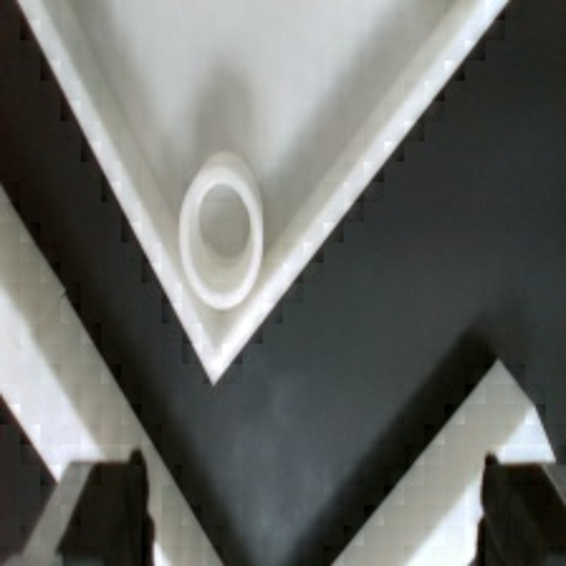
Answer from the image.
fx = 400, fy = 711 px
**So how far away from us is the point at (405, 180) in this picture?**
18.4 cm

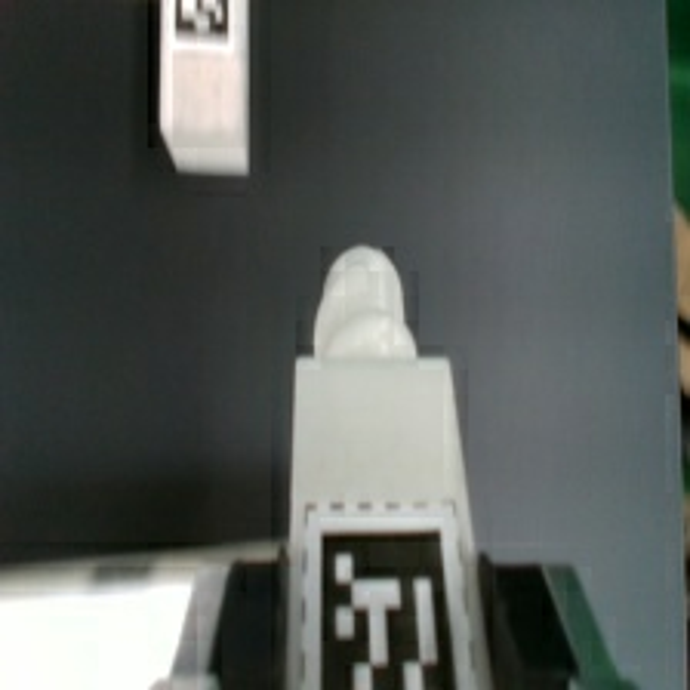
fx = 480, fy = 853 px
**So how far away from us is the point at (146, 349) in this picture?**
20.5 cm

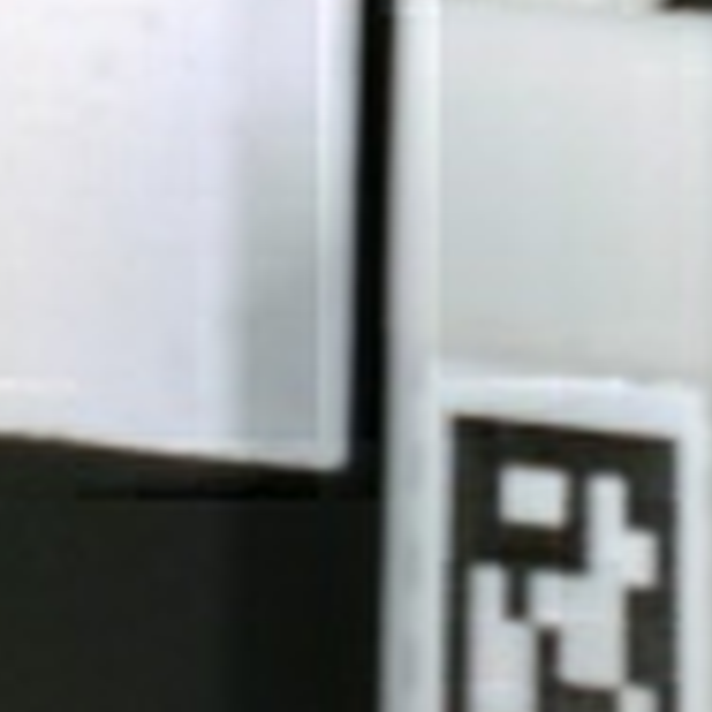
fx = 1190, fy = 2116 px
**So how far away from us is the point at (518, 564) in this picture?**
9.8 cm

